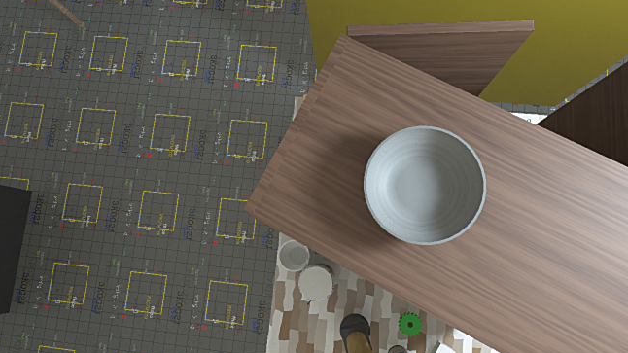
Along the viewing direction, how far away is the gear seen at [414, 326]? No need to be exact.
Looks like 109 cm.
Report the depth value at the bowl seen at [425, 185]. No need to be exact.
Maybe 53 cm.
How much farther off is the cup seen at [294, 256] than the surface at [470, 249]? No need to be exact.
Estimated 63 cm.
the surface at [354, 346] further than 100 cm from cam
no
Find the depth of the jar seen at [317, 282]. No need to be exact.
About 99 cm from the camera.
Distance from the cup seen at [294, 256] to the jar seen at [317, 282]? No need to be exact.
~18 cm
